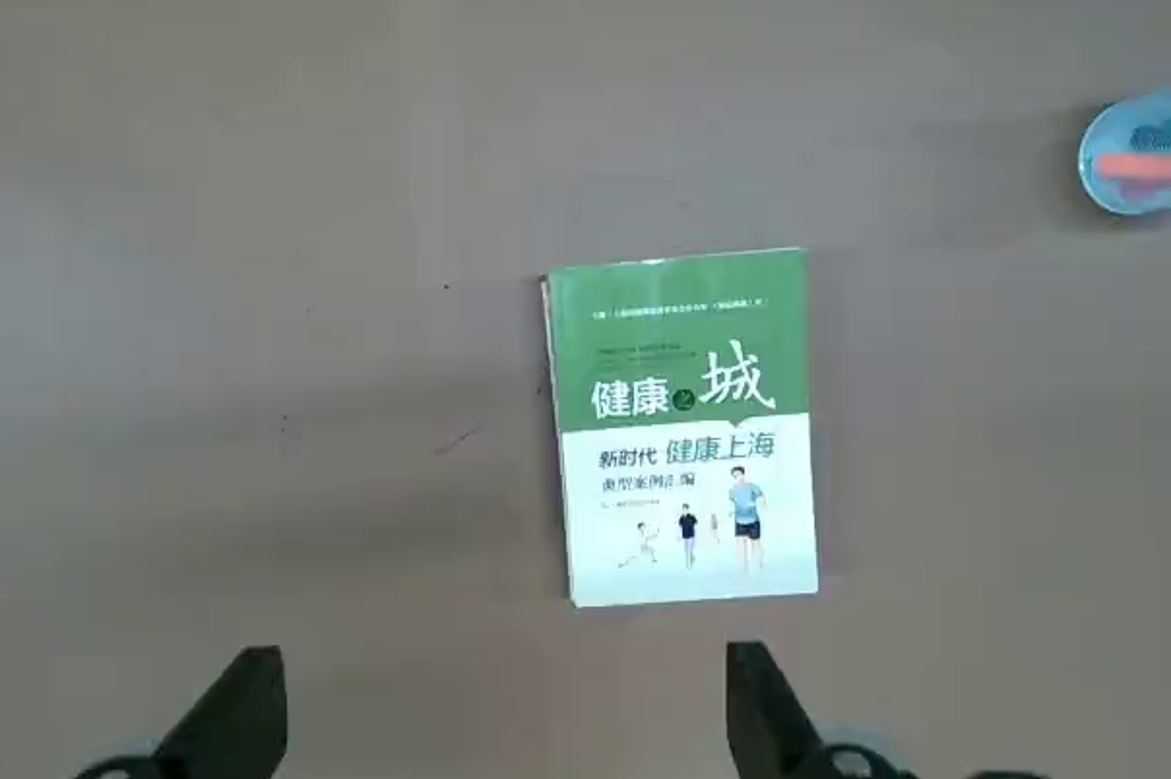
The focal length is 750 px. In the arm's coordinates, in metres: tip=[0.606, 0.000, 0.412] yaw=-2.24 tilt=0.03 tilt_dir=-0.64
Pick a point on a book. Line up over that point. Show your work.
Book: pixel (677, 353)
Going straight down, the gripper lands at: (544, 411)
Offset right in the image ≈ 0.092 m
Offset up in the image ≈ 0.043 m
Image right, in the arm's axes = (cos(yaw), sin(yaw)) = (cos(-2.24), sin(-2.24)) = (-0.620, -0.784)
Image up, in the arm's axes = (-sin(yaw), cos(yaw)) = (0.784, -0.620)
Move = offset right · image right + offset up · image up = 0.092 · (-0.620, -0.784) + 0.043 · (0.784, -0.620) = (-0.023, -0.099) m
New position = tip + move = (0.606, 0.000) + (-0.023, -0.099) = (0.583, -0.099) m
Length of the move = √((-0.023)² + (-0.099)²) = 0.102 m
Lined up before the move (within 0.02 m)? 0.102 ≥ 0.02, so no
